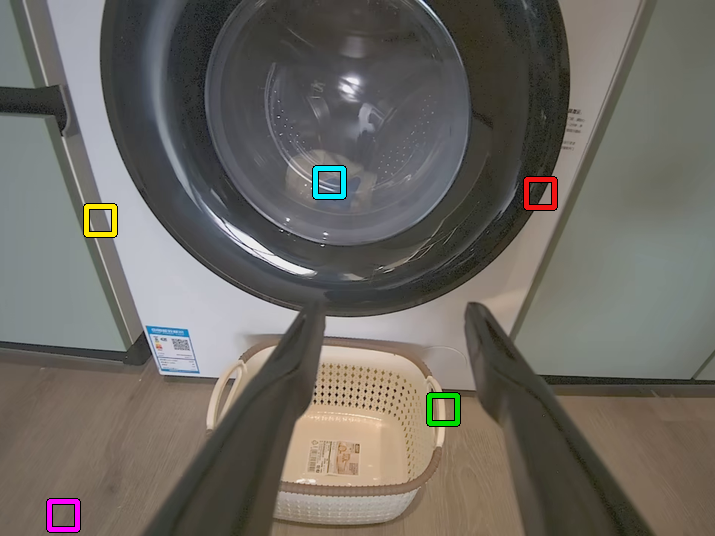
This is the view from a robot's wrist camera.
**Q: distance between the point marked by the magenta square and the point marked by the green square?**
54.2 centimetres

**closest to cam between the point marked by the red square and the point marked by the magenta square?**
The point marked by the red square

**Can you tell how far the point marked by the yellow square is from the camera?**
50.3 centimetres

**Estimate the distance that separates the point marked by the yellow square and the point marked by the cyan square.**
30.5 centimetres

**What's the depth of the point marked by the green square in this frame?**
48.3 centimetres

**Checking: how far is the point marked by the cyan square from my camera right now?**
47.1 centimetres

